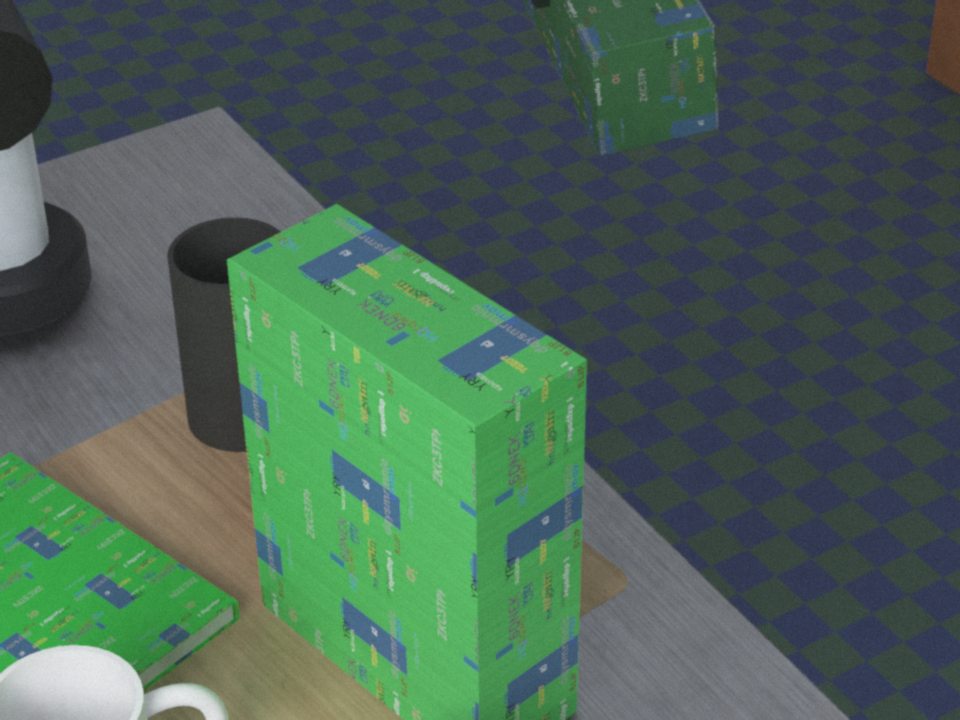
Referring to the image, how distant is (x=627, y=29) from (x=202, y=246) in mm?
304

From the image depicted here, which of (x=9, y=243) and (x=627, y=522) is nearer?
(x=627, y=522)

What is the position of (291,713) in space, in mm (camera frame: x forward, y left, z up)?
(1024, 92, -172)

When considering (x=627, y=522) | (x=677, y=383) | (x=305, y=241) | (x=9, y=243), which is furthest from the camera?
(x=677, y=383)

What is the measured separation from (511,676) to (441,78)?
2.344m

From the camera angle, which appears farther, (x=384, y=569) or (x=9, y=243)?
(x=9, y=243)

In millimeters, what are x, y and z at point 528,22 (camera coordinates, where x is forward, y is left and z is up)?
(3369, -78, 541)

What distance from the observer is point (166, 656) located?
41.04 inches

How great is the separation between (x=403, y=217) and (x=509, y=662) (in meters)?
2.012

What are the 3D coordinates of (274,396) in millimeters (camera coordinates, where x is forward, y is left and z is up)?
(972, 95, -17)

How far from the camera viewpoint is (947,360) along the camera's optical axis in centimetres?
267.1

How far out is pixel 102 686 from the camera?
950 millimetres

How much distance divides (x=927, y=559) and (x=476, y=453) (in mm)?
1616

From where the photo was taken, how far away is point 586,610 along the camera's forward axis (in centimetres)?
107.8

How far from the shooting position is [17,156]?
122.4cm

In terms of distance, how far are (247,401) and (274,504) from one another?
0.058 metres

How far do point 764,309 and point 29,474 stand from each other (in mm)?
1735

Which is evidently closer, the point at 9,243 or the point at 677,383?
the point at 9,243

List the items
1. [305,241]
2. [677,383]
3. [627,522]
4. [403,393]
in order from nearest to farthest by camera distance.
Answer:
[403,393] → [305,241] → [627,522] → [677,383]

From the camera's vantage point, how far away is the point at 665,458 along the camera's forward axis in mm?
2527

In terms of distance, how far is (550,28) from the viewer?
1.379 metres

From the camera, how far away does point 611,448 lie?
2543 millimetres

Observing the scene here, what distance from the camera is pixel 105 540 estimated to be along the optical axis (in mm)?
1102
